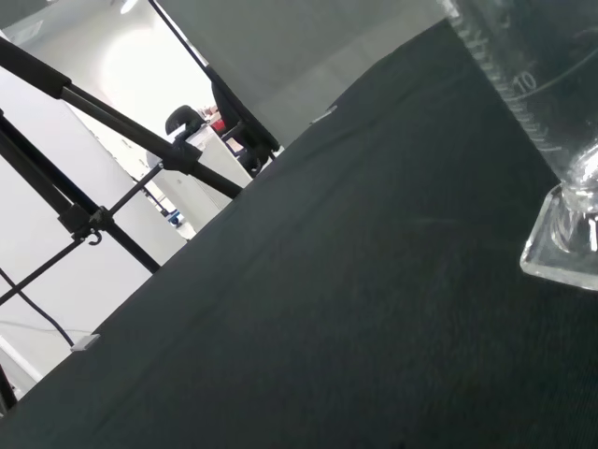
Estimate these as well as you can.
depth of the surface at 471,162
Report lengths in meters. Leave out the unit.
0.297
Checking: how far is the surface at 135,100 from my camera right now? Report lengths in meters. Leave out the unit.
6.557
Give me the range from the camera to the surface at 277,31. Report lengths in meters. Leave out the unit.
1.595
Distance between the surface at 258,208 and the surface at 135,100 please
Report lengths in meters. Leave out the unit.
6.443
